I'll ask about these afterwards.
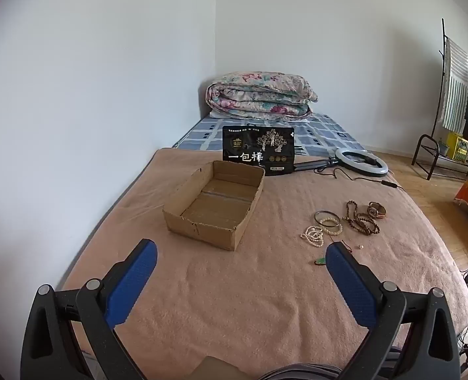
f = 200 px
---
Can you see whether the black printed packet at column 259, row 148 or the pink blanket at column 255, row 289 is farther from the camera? The black printed packet is more distant.
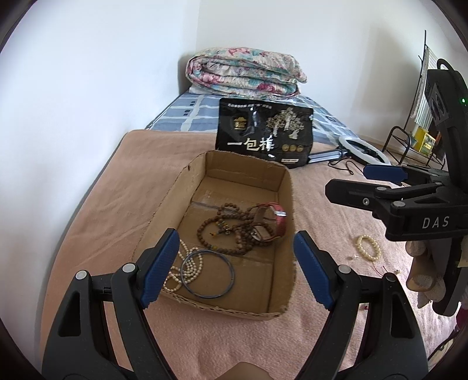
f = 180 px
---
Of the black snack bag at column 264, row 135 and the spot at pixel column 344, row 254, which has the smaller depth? The spot at pixel column 344, row 254 is in front.
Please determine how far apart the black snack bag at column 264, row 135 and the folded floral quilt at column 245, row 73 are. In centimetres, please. Best guess: 76 cm.
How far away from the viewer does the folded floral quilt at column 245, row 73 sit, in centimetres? That's 92 cm.
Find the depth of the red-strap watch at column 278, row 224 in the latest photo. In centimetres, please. Roughly 23 cm from the viewpoint.
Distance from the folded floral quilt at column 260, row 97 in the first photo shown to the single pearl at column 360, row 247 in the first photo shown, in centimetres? About 111 cm apart.
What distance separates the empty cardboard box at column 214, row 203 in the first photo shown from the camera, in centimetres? Depth: 51 cm.
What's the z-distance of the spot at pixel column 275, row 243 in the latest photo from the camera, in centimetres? About 26 cm from the camera.
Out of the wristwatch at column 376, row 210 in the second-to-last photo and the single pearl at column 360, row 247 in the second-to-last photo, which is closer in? The single pearl is closest.
